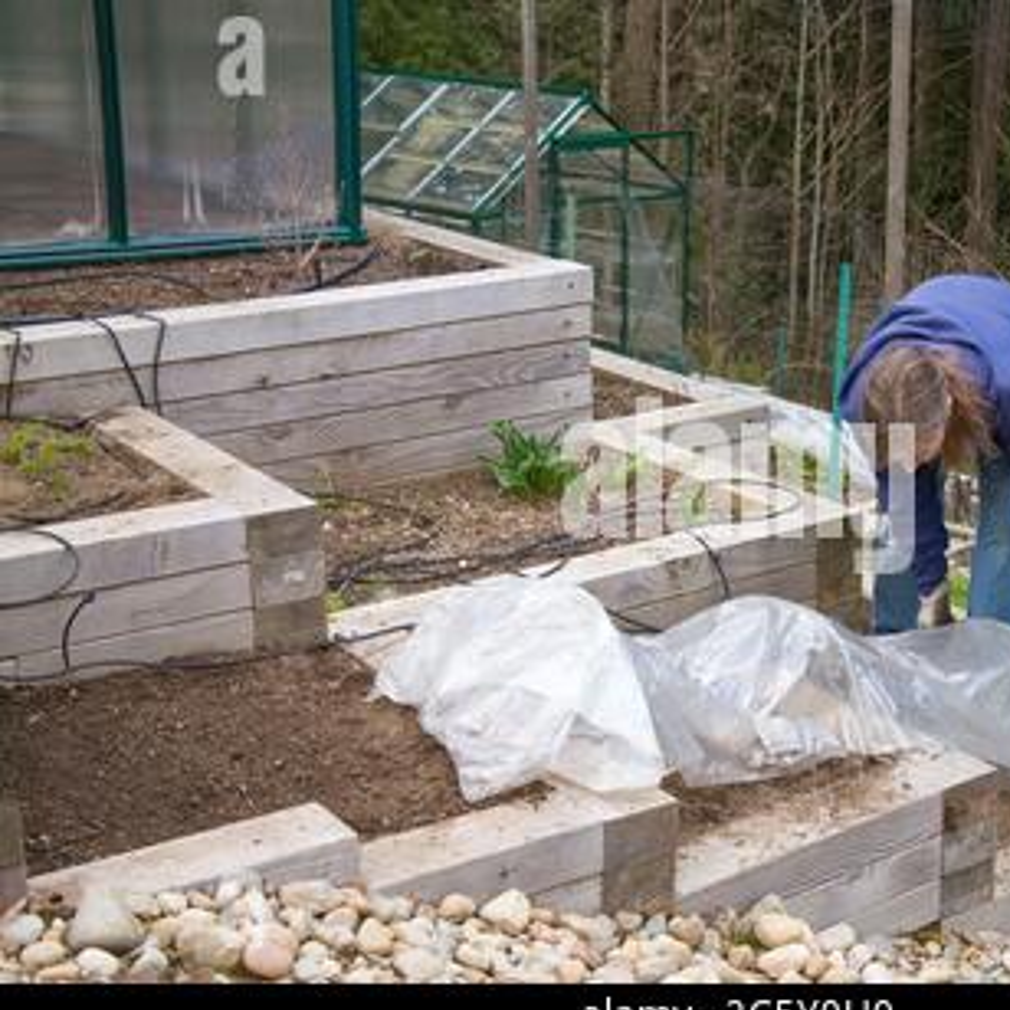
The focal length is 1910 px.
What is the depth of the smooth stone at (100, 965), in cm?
329.9
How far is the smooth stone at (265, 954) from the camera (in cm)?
337.7
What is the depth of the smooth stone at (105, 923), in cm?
339.8
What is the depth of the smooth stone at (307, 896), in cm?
372.4
